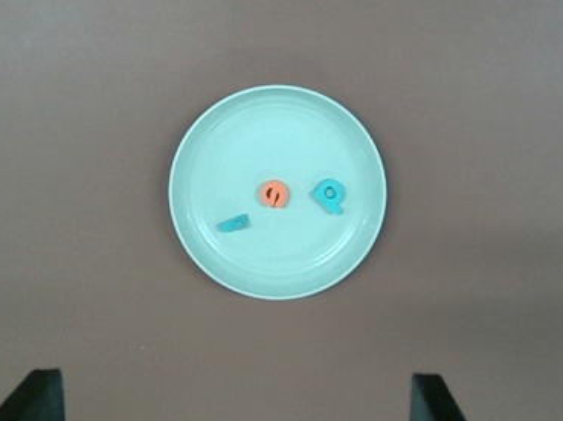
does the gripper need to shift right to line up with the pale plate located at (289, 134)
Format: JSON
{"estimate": true}

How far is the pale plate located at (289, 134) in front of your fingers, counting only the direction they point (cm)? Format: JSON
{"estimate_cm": 39.6}

